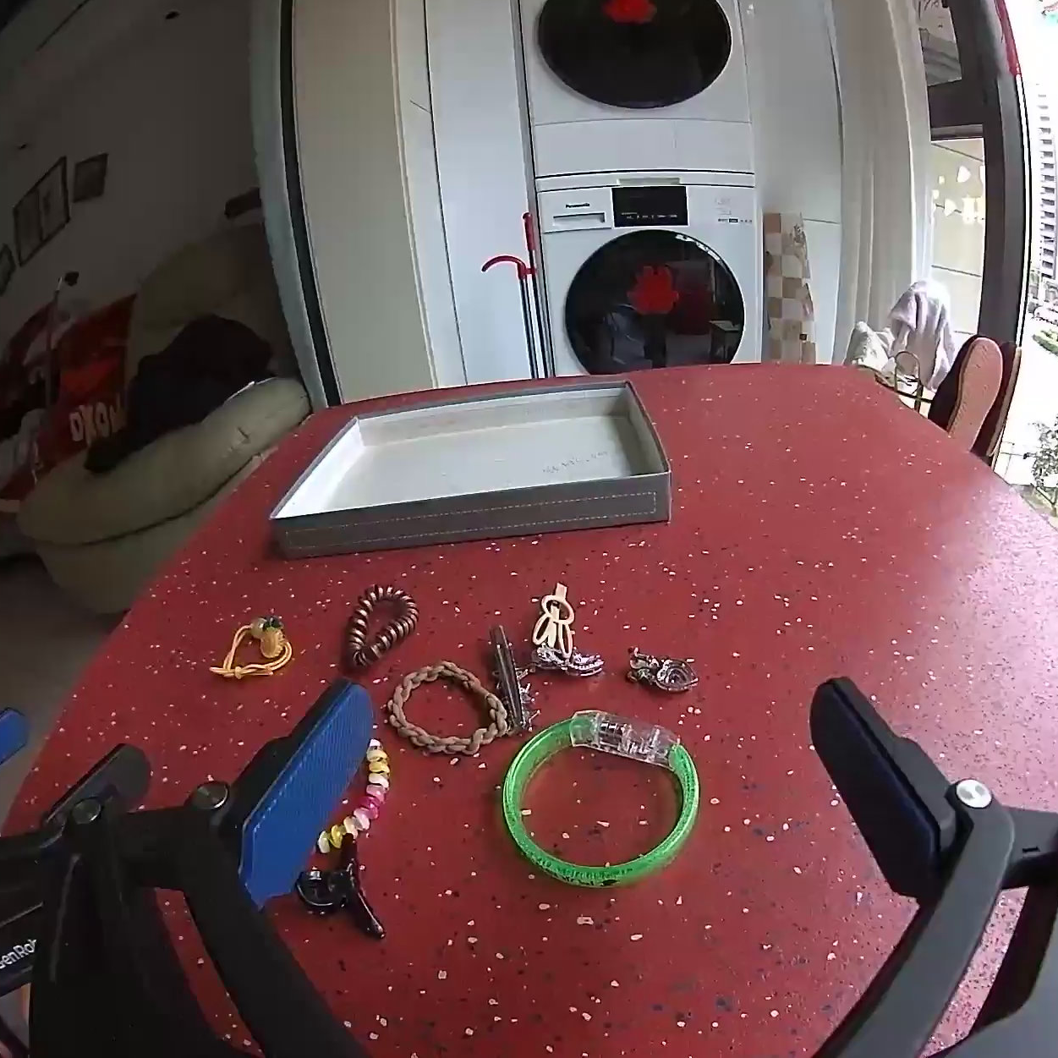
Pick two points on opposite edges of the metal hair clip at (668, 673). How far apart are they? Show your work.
Real size ≈ 3.3 cm
Edge pixels: (629, 664), (697, 681)
Size in the image = √((697 - 629)² + (681 - 664)²) = 70 px
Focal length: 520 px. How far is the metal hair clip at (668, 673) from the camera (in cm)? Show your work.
Depth = focal length × real size / size in the image = 520 × 3.3 / 70 = 24.5 cm
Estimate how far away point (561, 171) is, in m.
1.112
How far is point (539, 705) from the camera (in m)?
0.233
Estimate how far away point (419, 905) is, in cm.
15.1
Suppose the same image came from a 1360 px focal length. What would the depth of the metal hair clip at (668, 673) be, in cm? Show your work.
Depth = focal length × real size / size in the image = 1360 × 3.3 / 70 = 64.1 cm
